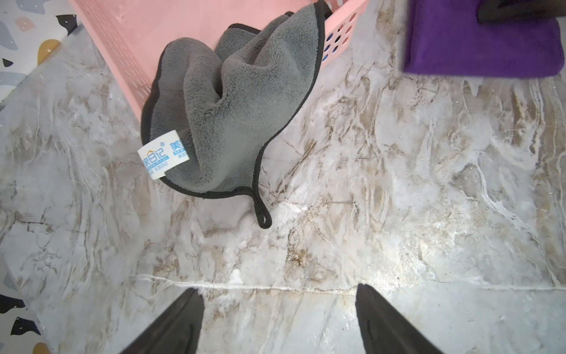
What's the length of the vector from the surface at column 47, row 56 to the surface at column 90, row 142, in m? No need to be exact.
Answer: I'd say 0.16 meters.
From this vantage point, how far off is the surface at column 47, row 56, in m? No need to be exact.
Answer: 0.31 meters from the camera.
Camera-to-surface at column 426, row 302 range, in m? No need to be exact.
Answer: Estimated at 0.22 meters.
What is the depth value of the surface at column 90, row 142, in m? No need to be exact.
Answer: It's roughly 0.28 meters from the lens.
distance camera the surface at column 294, row 22
(Unit: m) No need to be exact.
Answer: 0.16 meters from the camera.
Give me the range from the camera to the surface at column 378, row 60. (Unit: m) No need to be exact.
Answer: 0.25 meters.
please estimate depth for the surface at column 291, row 231
(Unit: m) No need to be exact.
Answer: I'd estimate 0.24 meters.
